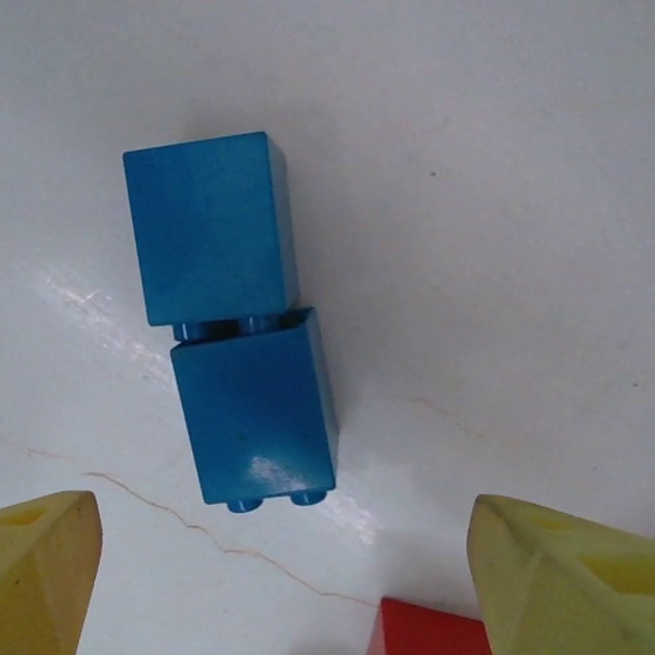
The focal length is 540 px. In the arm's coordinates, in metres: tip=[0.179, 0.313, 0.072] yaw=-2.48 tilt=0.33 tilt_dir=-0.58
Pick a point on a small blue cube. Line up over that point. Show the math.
Small blue cube: pixel (255, 389)
Where the gripper would land: (299, 457)
Error right in the picture ≈ -0.010 m
Error up in the picture ≈ 0.015 m
Picture right, in the arm's axes = (cos(yaw), sin(yaw)) = (cos(-2.48), sin(-2.48)) = (-0.789, -0.614)
Picture up, in the arm's axes = (-sin(yaw), cos(yaw)) = (0.614, -0.789)
Move = error right × picture right + error up × picture up = -0.010 × (-0.789, -0.614) + 0.015 × (0.614, -0.789) = (0.017, -0.006) m
Target = tip + move = (0.179, 0.313) + (0.017, -0.006) = (0.196, 0.307) m
Length of the move = √(0.017² + (-0.006)²) = 0.018 m
Lined up before moving (within 0.02 m)? 0.018 < 0.02, so yes
